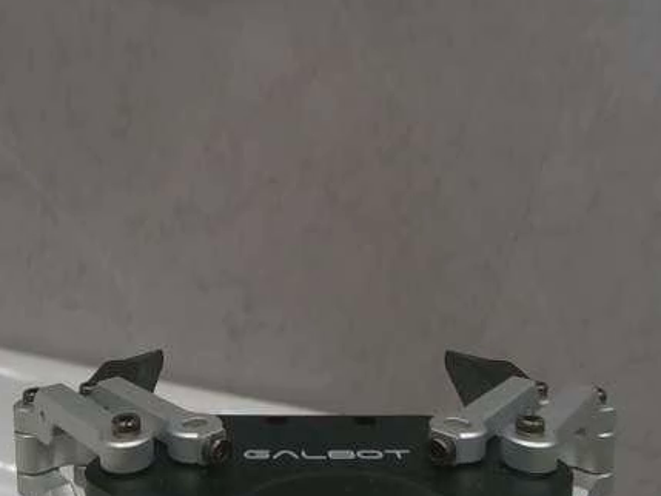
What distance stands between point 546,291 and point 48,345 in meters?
0.314

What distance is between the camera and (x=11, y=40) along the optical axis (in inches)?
11.77

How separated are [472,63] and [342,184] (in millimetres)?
97

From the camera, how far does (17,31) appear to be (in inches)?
11.72

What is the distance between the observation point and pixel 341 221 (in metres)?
0.358

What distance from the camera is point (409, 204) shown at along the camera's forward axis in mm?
359

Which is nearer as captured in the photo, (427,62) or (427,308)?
(427,62)

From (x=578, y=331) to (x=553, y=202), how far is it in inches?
3.70

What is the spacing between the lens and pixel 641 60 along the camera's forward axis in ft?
1.141

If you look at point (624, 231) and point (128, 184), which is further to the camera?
point (624, 231)

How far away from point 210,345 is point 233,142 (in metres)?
0.130

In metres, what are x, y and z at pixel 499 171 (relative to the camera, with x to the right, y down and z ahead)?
(0.098, -0.045, 0.360)

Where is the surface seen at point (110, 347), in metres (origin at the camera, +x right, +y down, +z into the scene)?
(-0.137, 0.062, 0.366)

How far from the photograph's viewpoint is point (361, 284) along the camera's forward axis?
374 millimetres

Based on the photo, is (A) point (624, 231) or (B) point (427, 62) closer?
(B) point (427, 62)

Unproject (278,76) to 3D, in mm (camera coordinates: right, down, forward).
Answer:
(-29, -94, 324)

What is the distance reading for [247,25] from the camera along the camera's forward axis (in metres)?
0.312

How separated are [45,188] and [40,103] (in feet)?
0.157

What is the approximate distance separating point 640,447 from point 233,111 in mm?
373

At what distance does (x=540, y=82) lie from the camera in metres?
0.344

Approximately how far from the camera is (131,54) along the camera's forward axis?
0.309 metres
